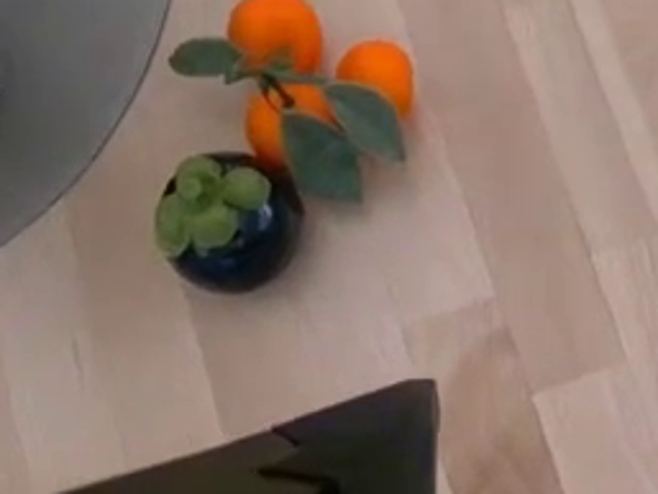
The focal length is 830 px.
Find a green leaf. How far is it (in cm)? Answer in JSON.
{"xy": [364, 113], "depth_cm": 35.2}
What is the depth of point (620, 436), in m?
0.371
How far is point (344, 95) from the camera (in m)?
0.350
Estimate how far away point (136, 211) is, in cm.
40.1
